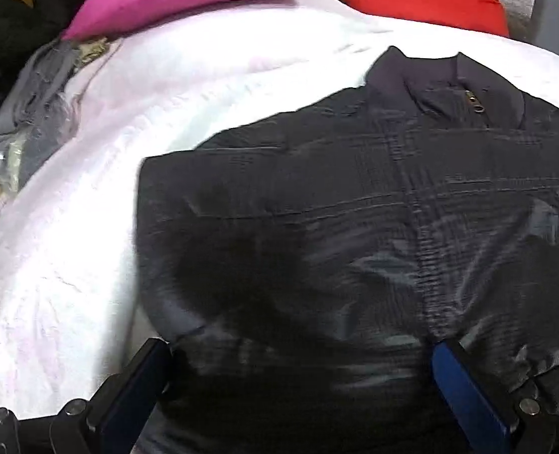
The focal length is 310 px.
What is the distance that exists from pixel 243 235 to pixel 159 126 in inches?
8.97

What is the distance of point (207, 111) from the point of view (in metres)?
0.301

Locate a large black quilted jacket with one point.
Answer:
(401, 229)

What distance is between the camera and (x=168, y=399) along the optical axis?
4.22 inches

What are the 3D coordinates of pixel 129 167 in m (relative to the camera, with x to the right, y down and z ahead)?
(-0.140, -0.058, 0.261)

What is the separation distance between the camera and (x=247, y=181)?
161 mm

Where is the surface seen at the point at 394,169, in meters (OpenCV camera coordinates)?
(0.063, -0.032, 0.160)

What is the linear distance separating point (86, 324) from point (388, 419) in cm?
18.2

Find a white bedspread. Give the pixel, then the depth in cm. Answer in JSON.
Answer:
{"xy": [65, 234], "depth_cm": 22.7}

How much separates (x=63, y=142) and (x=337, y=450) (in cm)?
52.4

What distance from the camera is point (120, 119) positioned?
1.215 feet

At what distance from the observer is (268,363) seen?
11.3cm

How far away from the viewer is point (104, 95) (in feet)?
1.333

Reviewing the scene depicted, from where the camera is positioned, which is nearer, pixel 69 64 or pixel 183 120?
pixel 183 120

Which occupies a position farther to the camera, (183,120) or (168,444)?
(183,120)

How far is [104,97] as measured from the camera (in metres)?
0.407

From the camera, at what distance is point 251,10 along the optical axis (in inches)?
14.42

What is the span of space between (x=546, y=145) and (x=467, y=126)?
0.067m

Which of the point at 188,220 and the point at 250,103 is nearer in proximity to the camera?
the point at 188,220
